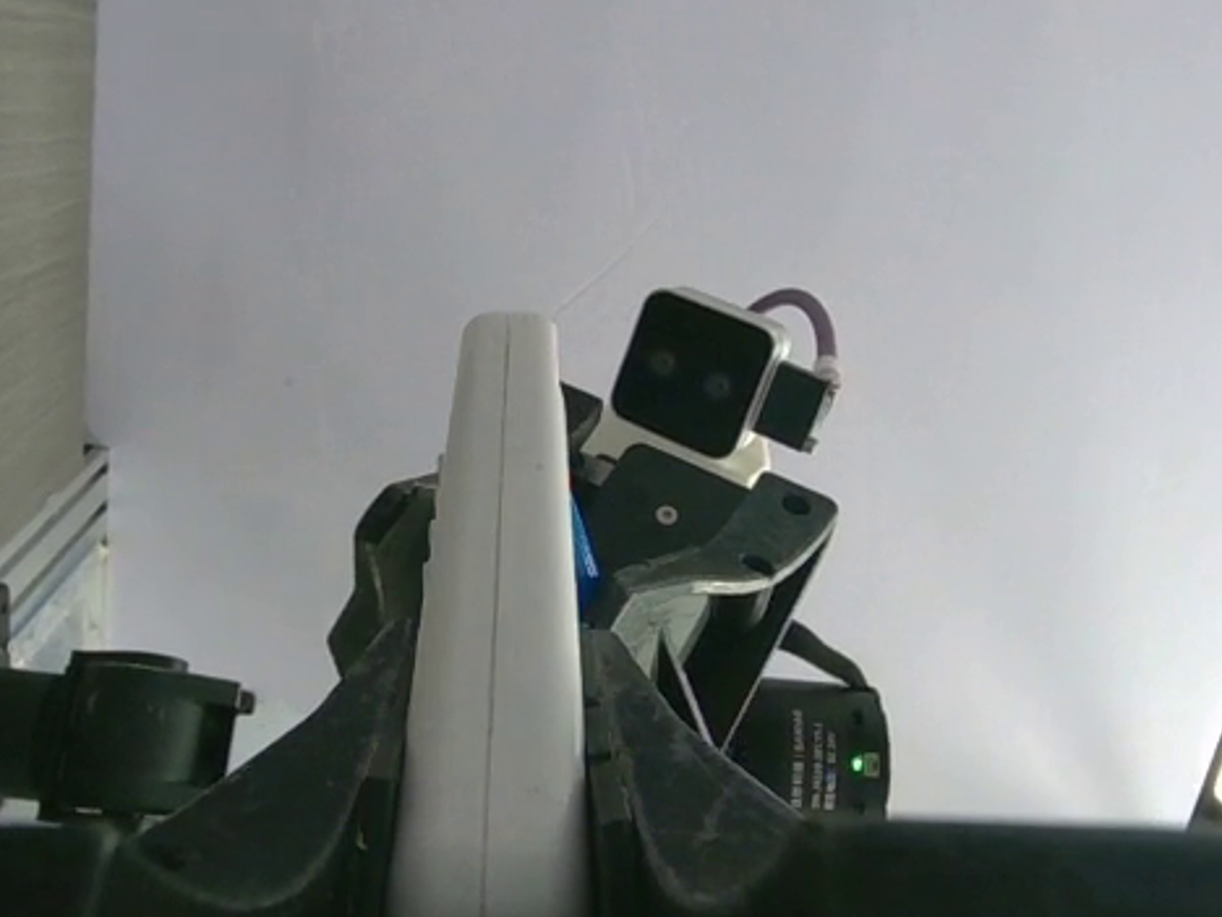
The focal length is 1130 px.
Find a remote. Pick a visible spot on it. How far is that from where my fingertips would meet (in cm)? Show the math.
Where the fingertips would meet: pixel (487, 633), depth: about 14.9 cm
Remote: pixel (502, 544), depth: about 12.1 cm
Ahead = object depth - fingertip depth = 12.1 - 14.9 = -2.8 cm
Right of the fingertips: about 0.2 cm
Down from the fingertips: about -1.3 cm
Distance = sqrt(ahead^2 + right^2 + down^2) = sqrt((-2.8)^2 + 0.2^2 + (-1.3)^2) = 3.1 cm
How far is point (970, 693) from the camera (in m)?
0.917
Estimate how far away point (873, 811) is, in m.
0.335
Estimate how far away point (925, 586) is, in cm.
88.3
